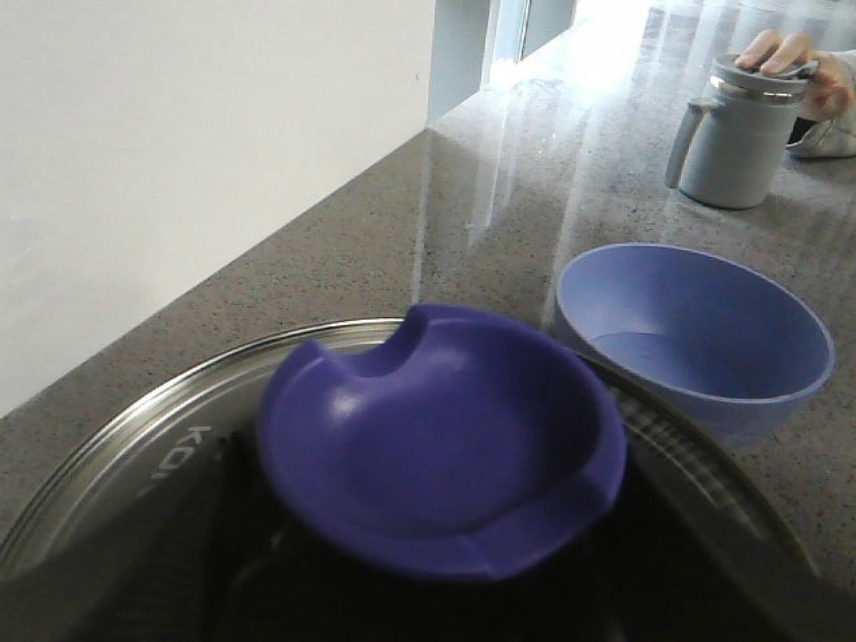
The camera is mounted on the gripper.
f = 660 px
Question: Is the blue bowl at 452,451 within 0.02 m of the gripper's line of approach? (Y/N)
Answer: Y

